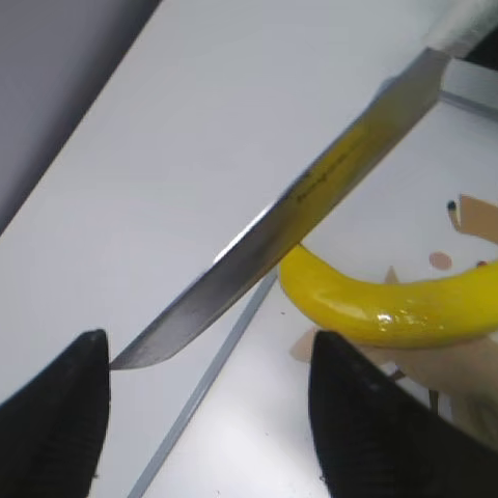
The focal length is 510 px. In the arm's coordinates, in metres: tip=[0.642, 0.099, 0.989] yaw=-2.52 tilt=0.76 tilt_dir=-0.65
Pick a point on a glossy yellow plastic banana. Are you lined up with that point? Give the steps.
Glossy yellow plastic banana: pixel (469, 305)
Going straight down, the gripper lands at: (296, 406)
Gap right in the picture ≈ 0.098 m
Gap up in the picture ≈ 0.051 m
Picture right, in the arm's axes = (cos(yaw), sin(yaw)) = (cos(-2.52), sin(-2.52)) = (-0.813, -0.582)
Picture up, in the arm's axes = (-sin(yaw), cos(yaw)) = (0.582, -0.813)
Move = gap right × picture right + gap up × picture up = 0.098 × (-0.813, -0.582) + 0.051 × (0.582, -0.813) = (-0.050, -0.098) m
Goal = tip + move = (0.642, 0.099) + (-0.050, -0.098) = (0.592, 0.001) m
Length of the move = √((-0.050)² + (-0.098)²) = 0.110 m
Lined up (within 0.02 m)? 0.110 ≥ 0.02, so no
